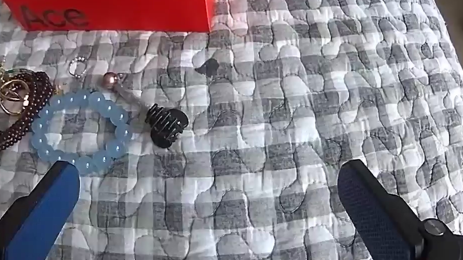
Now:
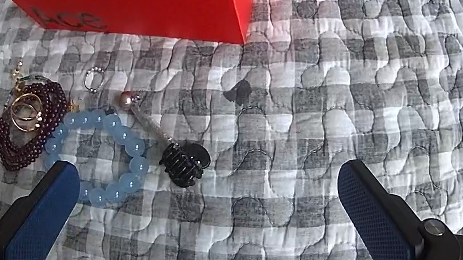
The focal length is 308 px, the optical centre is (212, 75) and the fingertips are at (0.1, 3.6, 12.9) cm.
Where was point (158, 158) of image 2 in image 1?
[140, 126]
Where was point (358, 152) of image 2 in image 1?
[315, 107]
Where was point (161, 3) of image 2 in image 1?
out of view
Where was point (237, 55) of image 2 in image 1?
[204, 40]
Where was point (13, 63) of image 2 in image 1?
out of view
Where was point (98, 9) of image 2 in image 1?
[84, 4]
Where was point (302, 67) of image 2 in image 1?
[259, 46]
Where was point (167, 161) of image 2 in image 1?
[151, 119]
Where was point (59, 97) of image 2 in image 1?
[44, 84]
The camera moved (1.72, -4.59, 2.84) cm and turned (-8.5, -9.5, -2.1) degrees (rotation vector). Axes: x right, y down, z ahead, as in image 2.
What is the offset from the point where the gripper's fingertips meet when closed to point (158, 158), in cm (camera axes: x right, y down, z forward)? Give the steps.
In image 1: (140, 126)
Lens distortion: small
Without the rotation = (140, 126) rotated by (8.5, 9.5, 2.1) degrees = (192, 77)
Parallax in y = 77 - 158 = -81 px
Pixels from centre = 77 - 75 = 2 px
Depth = (focal length · move down - pixels from centre · move ahead) / parallax = (308 · (-4.59) - 2 · 2.84) / (-81) = (-1413.72 - 5.68) / (-81) = -1419.4 / (-81) = 17.5 cm
Right of the camera ≈ -3.2 cm
Down from the camera ≈ 4.9 cm
From the fingertips = (right, down, depth) - fingertips = (-3.2, 4.9, 17.5) - (0.1, 3.6, 12.9) = (-3.3, 1.3, 4.6) cm
Is that point where the fingertips would close? no
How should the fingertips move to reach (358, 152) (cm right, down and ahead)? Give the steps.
In image 1: (315, 107)
Lens distortion: too large to triangulate
Estimated depth ≈ 14.9 cm
Right of the camera ≈ 7.9 cm
Down from the camera ≈ 4.2 cm
From the fingertips = (right, down, depth) - fingertips = (7.9, 4.2, 14.9) - (0.1, 3.6, 12.9) = (7.8, 0.6, 2.0) cm
Is that point where the fingertips would close? no
